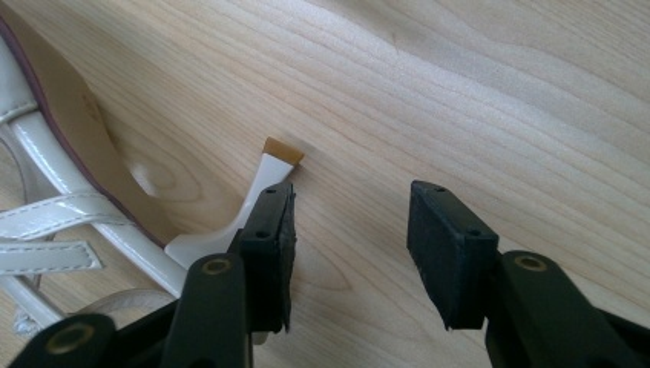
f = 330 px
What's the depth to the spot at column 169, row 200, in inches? approx. 5.9 in
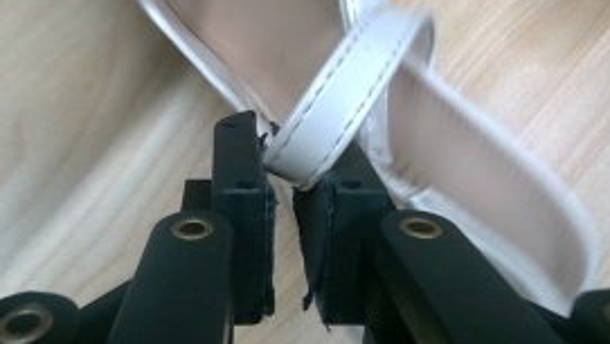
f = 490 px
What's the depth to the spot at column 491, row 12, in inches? approx. 8.1 in
